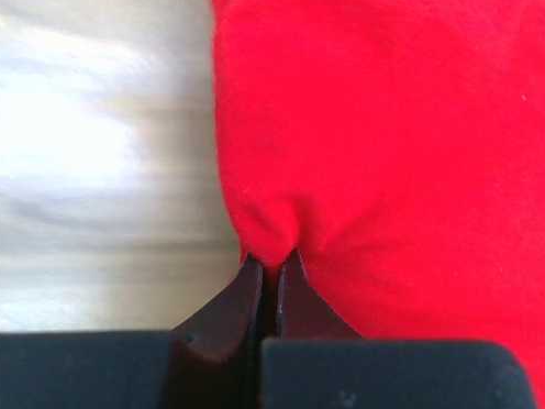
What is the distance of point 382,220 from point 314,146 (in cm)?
3.8

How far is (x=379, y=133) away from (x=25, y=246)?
12.7cm

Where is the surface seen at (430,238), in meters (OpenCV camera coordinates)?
(0.060, 0.013, 0.160)

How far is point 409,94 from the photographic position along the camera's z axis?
6.08 inches

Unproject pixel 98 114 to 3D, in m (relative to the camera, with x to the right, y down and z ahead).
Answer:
(-0.056, -0.029, 0.142)

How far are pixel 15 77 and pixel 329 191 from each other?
0.11 meters

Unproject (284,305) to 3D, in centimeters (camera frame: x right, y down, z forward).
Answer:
(0.3, 2.2, 9.4)

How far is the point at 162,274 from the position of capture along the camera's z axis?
0.505 ft

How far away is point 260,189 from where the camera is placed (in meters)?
0.14

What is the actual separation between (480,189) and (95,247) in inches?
5.64

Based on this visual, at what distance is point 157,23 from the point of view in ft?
0.46

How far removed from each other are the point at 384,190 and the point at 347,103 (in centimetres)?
3.4

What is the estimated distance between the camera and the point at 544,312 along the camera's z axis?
17.4 centimetres

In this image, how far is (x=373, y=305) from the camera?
0.16 meters

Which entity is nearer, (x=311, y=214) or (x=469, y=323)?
(x=311, y=214)

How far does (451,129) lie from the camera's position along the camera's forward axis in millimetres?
159

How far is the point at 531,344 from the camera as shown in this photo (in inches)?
6.87

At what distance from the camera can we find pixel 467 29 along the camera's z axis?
152mm

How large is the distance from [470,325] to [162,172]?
0.13 meters

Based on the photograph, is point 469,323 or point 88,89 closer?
point 88,89
